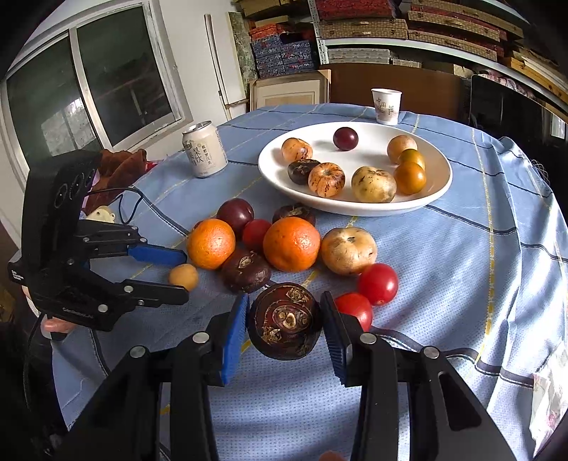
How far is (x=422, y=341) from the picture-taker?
4.69 inches

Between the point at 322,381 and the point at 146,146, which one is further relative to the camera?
the point at 146,146

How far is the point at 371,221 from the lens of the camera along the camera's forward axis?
0.211m

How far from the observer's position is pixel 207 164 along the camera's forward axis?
0.333m

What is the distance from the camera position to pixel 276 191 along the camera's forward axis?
0.904ft

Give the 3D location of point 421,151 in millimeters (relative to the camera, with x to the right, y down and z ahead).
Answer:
(202, -136, 261)

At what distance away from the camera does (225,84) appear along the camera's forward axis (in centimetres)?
126.3

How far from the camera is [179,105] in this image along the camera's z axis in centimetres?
115.0

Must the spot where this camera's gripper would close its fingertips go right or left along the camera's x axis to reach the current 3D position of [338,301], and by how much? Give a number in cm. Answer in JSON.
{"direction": "right", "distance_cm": 3.3}

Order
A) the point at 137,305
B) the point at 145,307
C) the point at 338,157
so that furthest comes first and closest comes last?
the point at 338,157
the point at 145,307
the point at 137,305

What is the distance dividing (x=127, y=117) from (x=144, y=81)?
26.9 centimetres

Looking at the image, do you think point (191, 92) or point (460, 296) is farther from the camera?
point (191, 92)

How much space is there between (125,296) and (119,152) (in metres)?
0.905

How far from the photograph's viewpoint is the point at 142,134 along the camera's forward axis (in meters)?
1.057

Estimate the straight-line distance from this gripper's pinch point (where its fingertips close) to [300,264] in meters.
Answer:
0.042

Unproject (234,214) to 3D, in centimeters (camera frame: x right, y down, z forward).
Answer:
(-4.9, -2.7, 20.8)

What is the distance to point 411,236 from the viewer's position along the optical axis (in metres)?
0.187

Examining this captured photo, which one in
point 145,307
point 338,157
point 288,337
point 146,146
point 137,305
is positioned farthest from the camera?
point 146,146

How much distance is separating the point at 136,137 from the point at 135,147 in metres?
0.084

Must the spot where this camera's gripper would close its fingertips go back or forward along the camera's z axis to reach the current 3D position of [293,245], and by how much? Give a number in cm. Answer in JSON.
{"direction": "forward", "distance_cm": 3.0}

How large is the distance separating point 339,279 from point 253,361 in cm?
9.1

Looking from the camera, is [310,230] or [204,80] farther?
[204,80]

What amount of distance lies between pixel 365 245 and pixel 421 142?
237 mm

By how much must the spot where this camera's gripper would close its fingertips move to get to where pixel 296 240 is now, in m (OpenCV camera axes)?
(0.007, -0.037, 0.030)

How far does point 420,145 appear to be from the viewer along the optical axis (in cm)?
26.3

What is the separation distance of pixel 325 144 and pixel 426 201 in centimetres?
22.0

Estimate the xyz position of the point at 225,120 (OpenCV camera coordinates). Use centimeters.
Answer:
(-44.9, -91.9, 142.2)
